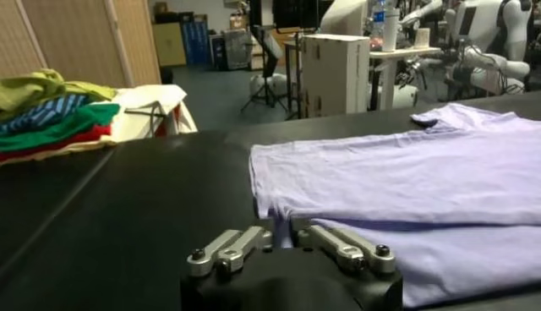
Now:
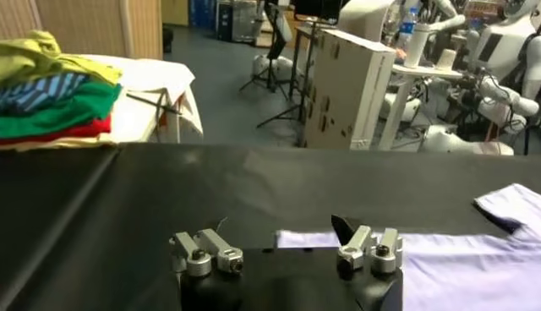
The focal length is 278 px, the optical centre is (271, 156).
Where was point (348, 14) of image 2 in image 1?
[329, 20]
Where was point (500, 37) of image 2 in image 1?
[474, 9]
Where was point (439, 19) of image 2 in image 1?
[419, 8]
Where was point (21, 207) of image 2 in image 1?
[40, 191]
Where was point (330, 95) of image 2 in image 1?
[321, 94]
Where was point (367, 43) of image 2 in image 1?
[343, 37]
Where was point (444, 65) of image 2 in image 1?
[420, 43]
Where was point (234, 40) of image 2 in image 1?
[231, 68]
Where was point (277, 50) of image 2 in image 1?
[270, 68]
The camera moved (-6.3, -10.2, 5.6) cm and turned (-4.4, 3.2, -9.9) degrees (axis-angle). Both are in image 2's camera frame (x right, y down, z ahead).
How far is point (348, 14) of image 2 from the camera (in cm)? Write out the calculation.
Match in image 1: (329, 20)
Lens distortion: small
Corrected for the turn = (329, 20) rotated by (4.4, -3.2, 9.9) degrees = (340, 6)
Shift in x = 340 - 348 = -8 px, too small to triangulate
Depth by eye ≈ 247.5 cm
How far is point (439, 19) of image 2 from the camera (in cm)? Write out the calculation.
Match in image 1: (419, 8)
Lens distortion: small
Corrected for the turn = (419, 8) rotated by (4.4, -3.2, 9.9) degrees = (430, 12)
Shift in x = 430 - 439 = -9 px, too small to triangulate
Depth by eye ≈ 253.2 cm
